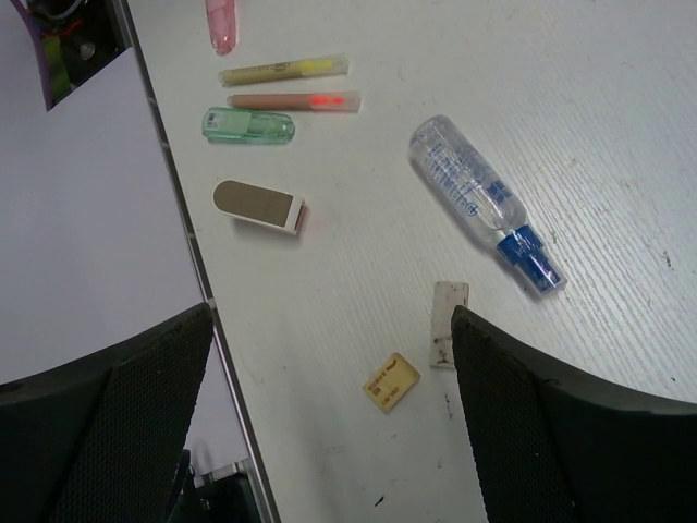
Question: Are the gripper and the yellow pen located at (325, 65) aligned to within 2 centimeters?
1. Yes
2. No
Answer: 2.

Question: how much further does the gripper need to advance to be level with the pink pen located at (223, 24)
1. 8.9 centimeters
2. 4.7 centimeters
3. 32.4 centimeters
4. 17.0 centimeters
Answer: 3.

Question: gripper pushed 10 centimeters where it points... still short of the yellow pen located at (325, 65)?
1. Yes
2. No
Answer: 1.

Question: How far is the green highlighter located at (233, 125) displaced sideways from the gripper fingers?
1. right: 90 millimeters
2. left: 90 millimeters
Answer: 2.

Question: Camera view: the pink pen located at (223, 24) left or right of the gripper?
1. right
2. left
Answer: 2.

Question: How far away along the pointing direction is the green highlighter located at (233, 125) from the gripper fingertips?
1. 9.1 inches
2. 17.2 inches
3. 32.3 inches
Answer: 1.

